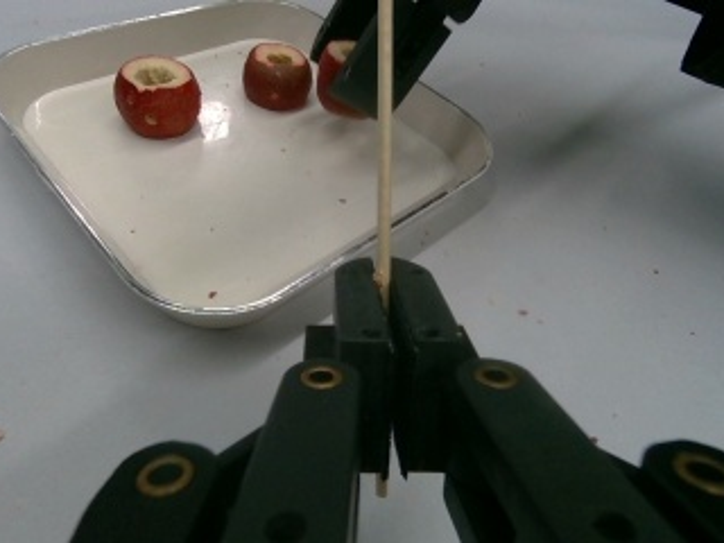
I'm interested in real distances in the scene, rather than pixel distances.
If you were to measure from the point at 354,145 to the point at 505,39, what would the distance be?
0.165 meters

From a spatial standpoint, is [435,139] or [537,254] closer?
[537,254]

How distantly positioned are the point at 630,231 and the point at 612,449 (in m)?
0.102

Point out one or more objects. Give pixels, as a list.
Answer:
- wooden skewer (385, 136)

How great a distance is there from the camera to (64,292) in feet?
0.449

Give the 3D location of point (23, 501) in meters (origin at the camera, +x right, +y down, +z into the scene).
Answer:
(-0.075, 0.051, 0.103)

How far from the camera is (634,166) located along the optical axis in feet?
0.797

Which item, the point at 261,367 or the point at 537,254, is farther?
the point at 537,254

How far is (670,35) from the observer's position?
364mm

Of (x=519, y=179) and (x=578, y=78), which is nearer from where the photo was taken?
(x=519, y=179)

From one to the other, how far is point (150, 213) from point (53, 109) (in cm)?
7.0

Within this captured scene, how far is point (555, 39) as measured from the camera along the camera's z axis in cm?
32.4

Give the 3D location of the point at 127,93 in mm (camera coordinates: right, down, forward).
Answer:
(-83, -63, 168)

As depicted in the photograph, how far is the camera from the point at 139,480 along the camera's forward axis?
53 millimetres

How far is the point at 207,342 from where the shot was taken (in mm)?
137

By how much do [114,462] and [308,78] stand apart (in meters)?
0.163

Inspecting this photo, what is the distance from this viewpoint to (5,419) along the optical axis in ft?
0.369

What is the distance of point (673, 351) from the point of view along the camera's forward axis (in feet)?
0.565
